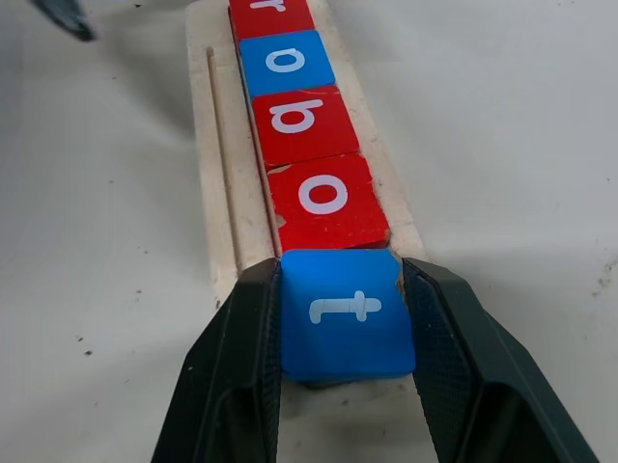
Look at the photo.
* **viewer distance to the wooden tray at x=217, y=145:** 120 millimetres
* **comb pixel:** comb not visible
